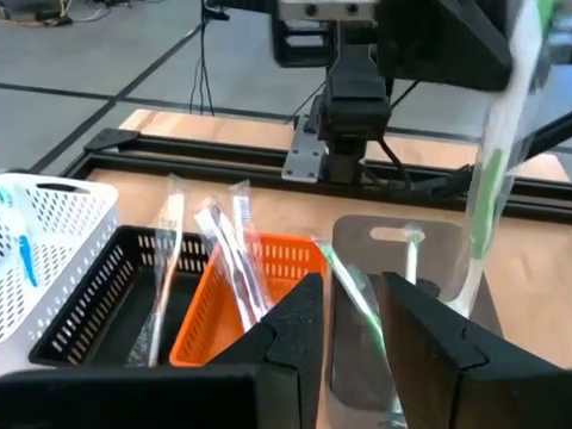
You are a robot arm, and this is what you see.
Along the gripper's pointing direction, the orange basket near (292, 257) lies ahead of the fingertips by 0.270 m.
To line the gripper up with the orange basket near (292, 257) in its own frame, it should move 0.032 m left and 0.122 m down.
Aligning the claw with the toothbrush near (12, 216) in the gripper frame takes 0.331 m left and 0.082 m down.
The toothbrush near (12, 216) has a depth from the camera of 0.407 m.
